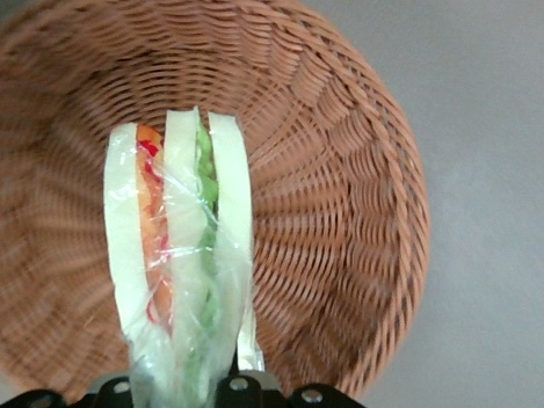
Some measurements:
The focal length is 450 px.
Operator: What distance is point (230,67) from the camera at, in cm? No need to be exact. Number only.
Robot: 27
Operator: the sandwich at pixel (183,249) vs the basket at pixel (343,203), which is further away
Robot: basket
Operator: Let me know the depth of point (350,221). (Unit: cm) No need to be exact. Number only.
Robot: 29
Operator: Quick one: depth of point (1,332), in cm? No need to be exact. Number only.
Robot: 29
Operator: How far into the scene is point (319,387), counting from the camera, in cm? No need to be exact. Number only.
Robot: 11
